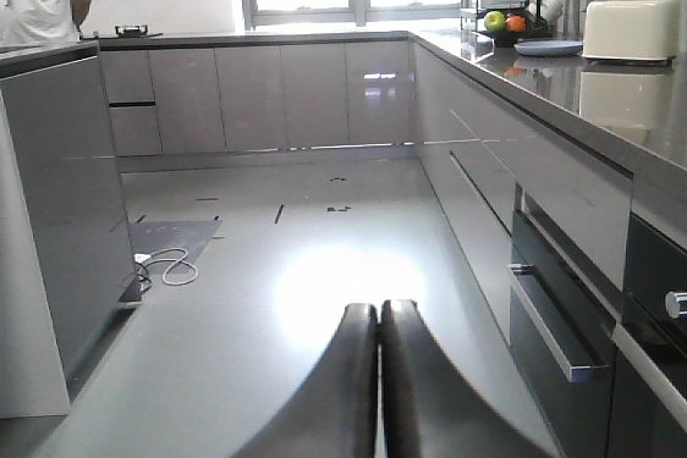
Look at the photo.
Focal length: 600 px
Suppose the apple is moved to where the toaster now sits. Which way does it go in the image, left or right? right
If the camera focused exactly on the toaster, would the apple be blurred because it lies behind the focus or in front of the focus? behind the focus
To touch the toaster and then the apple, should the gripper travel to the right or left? left
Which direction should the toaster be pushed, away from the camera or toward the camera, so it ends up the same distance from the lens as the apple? away from the camera
